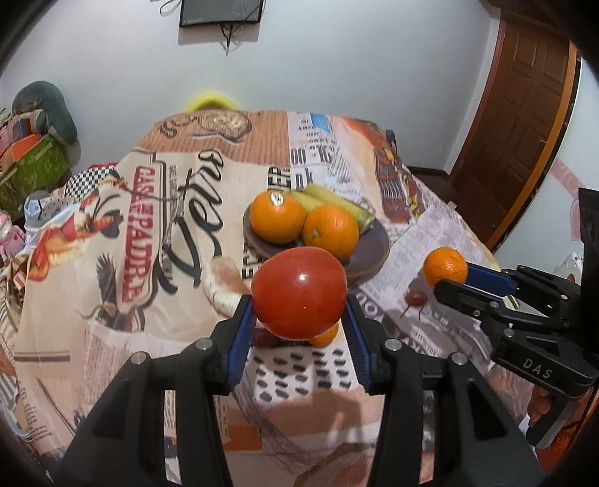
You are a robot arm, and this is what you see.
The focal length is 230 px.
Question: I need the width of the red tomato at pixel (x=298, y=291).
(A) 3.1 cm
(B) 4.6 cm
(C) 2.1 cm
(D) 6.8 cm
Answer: (B) 4.6 cm

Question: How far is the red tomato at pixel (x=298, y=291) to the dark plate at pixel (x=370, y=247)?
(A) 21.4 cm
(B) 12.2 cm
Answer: (A) 21.4 cm

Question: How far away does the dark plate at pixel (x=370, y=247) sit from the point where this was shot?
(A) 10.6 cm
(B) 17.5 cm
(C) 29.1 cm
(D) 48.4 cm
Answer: (C) 29.1 cm

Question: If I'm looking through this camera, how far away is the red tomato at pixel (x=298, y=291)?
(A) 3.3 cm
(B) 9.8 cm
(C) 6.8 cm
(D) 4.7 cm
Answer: (B) 9.8 cm

